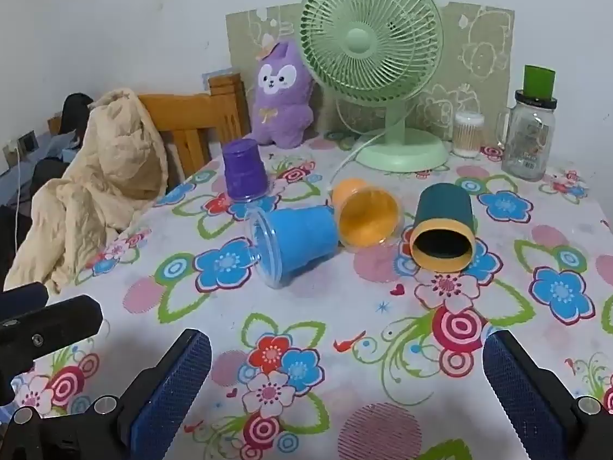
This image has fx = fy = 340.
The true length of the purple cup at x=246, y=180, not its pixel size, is 9 cm.
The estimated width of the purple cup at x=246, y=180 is 6 cm.
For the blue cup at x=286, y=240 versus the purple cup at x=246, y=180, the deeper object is the purple cup.
